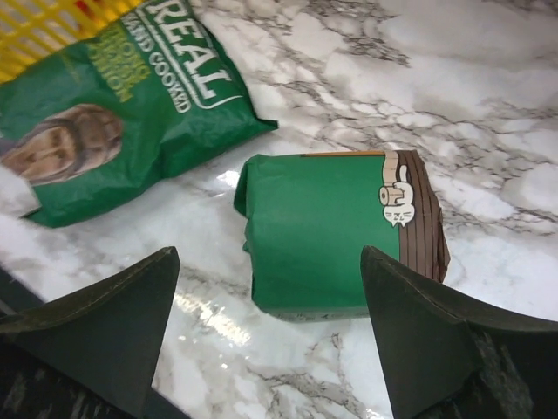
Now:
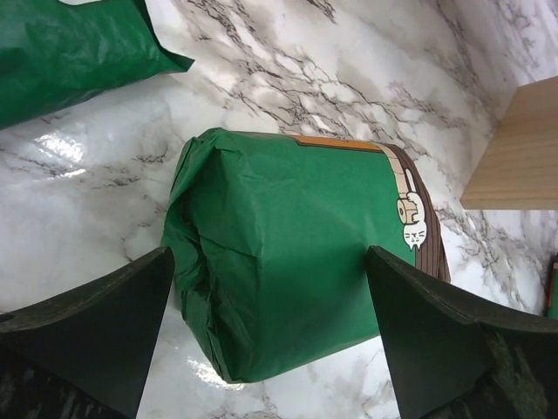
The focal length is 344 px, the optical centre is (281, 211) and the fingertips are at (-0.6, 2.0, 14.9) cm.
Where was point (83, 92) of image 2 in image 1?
[217, 149]
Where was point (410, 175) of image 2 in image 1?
[404, 169]
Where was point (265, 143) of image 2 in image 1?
[277, 157]
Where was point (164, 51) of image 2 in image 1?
[259, 120]
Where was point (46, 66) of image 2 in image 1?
[198, 139]
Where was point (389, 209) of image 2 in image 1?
[369, 194]
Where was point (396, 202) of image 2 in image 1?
[379, 188]
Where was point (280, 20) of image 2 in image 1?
[356, 80]
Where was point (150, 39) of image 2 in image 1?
[250, 115]
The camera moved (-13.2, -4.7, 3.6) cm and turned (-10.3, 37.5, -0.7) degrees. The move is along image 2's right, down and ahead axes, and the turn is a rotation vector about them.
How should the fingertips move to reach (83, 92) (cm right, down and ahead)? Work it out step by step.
Same point in image 1: (217, 149)
Lens distortion: small
Without the rotation = (217, 149) rotated by (10.3, -37.5, 0.7) degrees = (-119, 28)
Shift in x = -119 - 83 = -202 px
Pixels from centre = -119 - 281 = -400 px
Depth = (focal length * move right - pixels from centre * move ahead) / shift = (344 * (-13.2) - (-400) * 3.6) / (-202) = (-4540.8 - (-1440)) / (-202) = -3100.8 / (-202) = 15.4 cm
Right of the camera: about -9.1 cm
Down from the camera: about -5.4 cm
From the fingertips = (right, down, depth) - fingertips = (-9.1, -5.4, 15.4) - (-0.6, 2.0, 14.9) = (-8.5, -7.4, 0.5) cm
Between the fingers? no
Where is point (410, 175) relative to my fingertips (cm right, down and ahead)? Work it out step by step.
Same point in image 1: (404, 169)
Lens distortion: small
Without the rotation = (404, 169) rotated by (10.3, -37.5, 0.7) degrees = (171, 103)
Shift in x = 171 - 410 = -239 px
Pixels from centre = 171 - 281 = -110 px
Depth = (focal length * move right - pixels from centre * move ahead) / shift = (344 * (-13.2) - (-110) * 3.6) / (-239) = (-4540.8 - (-396)) / (-239) = -4144.8 / (-239) = 17.3 cm
Right of the camera = (x - centre x) * depth / focal length = (410 - 281) * 17.3 / 344 = 6.5 cm
Down from the camera = (y - centre y) * depth / focal length = (175 - 211) * 17.3 / 344 = -1.8 cm
From the fingertips = (right, down, depth) - fingertips = (6.5, -1.8, 17.3) - (-0.6, 2.0, 14.9) = (7.1, -3.8, 2.4) cm
Between the fingers? no
